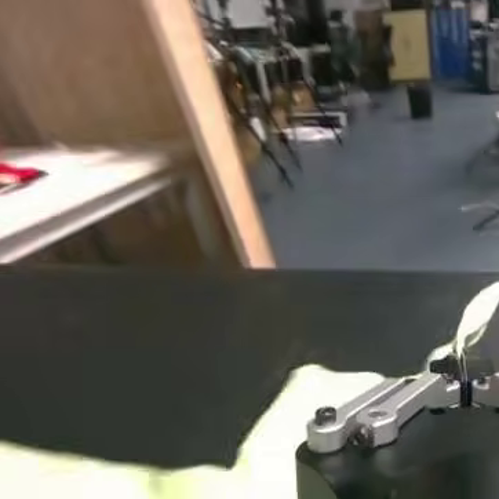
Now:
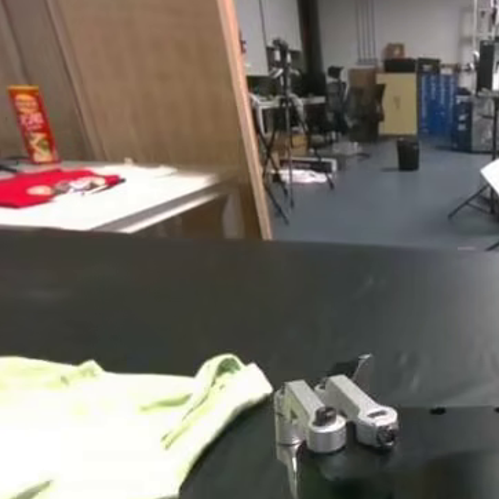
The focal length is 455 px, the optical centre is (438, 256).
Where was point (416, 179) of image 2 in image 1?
[430, 128]
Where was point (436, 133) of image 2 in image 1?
[450, 74]
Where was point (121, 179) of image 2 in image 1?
[41, 173]
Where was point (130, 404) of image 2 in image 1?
out of view
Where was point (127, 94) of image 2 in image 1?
[64, 61]
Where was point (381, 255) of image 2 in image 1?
[323, 294]
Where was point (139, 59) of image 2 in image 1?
[69, 16]
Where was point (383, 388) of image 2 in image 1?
out of view
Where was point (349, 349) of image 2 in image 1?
out of view
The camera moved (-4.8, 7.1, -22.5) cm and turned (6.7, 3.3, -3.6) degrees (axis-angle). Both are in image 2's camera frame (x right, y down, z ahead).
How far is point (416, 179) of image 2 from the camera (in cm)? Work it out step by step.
Same point in image 1: (430, 128)
Lens distortion: small
Without the rotation = (430, 128) rotated by (-6.7, -3.3, 3.6) degrees = (410, 183)
Parallax in x = 410 - 416 = -6 px, too small to triangulate
Estimated depth: about 474.1 cm
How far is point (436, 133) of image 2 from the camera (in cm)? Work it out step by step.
Same point in image 1: (450, 74)
Lens distortion: small
Without the rotation = (450, 74) rotated by (-6.7, -3.3, 3.6) degrees = (433, 134)
Parallax in x = 433 - 436 = -3 px, too small to triangulate
Estimated depth: about 769.4 cm
